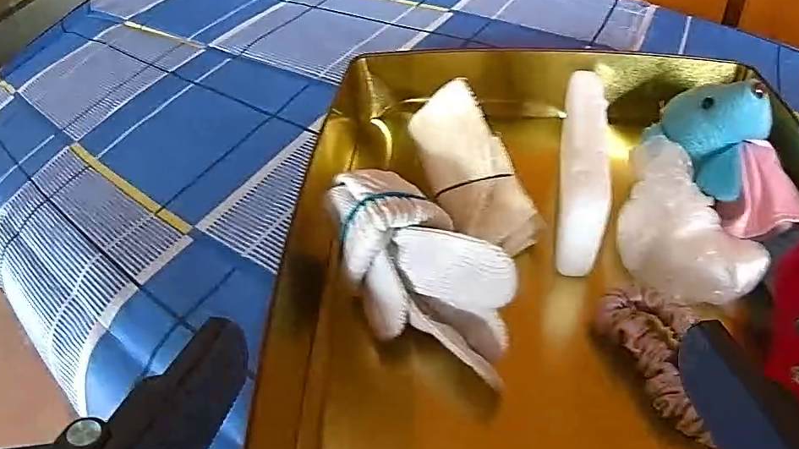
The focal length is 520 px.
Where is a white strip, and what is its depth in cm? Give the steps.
Position in the image: (586, 188)
Opposite edges: (559, 172), (611, 175)
Span in pixels = √((611 - 559)² + (175 - 172)²) = 52 px
True span ≈ 2.5 cm
Distance = focal length × true span / span in pixels = 520 × 2.5 / 52 = 25.0 cm
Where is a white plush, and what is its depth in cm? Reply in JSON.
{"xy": [687, 238], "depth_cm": 22.0}
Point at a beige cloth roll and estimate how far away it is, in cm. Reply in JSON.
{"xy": [472, 162], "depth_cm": 27.6}
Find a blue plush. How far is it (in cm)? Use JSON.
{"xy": [717, 128], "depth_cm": 26.3}
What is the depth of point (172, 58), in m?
0.425
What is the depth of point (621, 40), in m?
0.442
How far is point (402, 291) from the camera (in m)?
0.217
